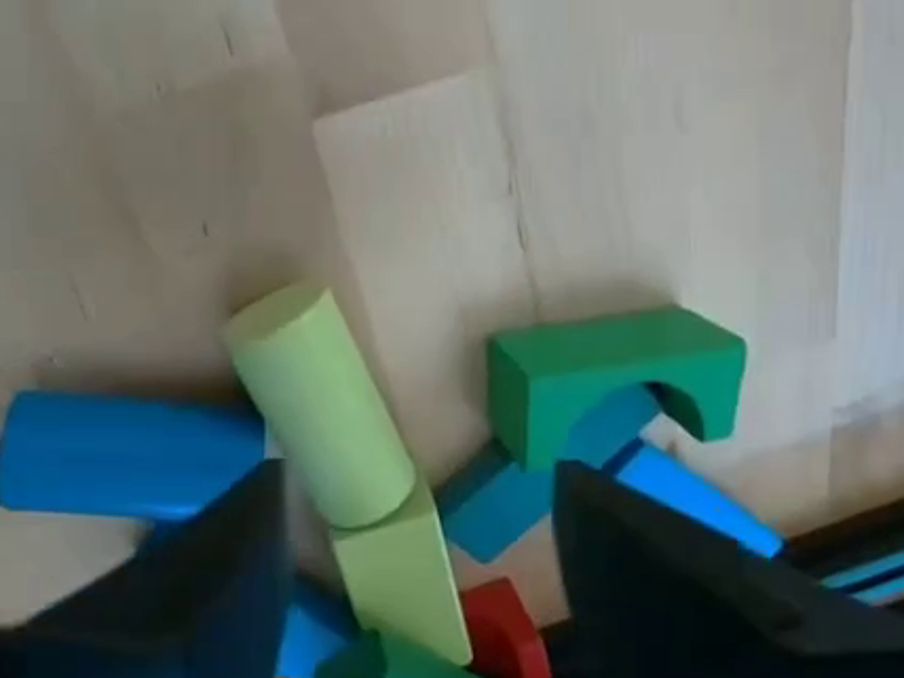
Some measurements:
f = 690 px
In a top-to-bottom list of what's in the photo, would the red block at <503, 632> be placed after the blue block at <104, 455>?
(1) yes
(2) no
(1)
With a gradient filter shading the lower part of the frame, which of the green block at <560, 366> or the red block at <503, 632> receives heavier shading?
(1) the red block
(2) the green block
(1)
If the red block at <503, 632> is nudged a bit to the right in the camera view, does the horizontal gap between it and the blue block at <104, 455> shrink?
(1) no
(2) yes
(1)
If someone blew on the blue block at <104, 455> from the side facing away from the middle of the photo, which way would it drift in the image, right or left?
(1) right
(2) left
(1)
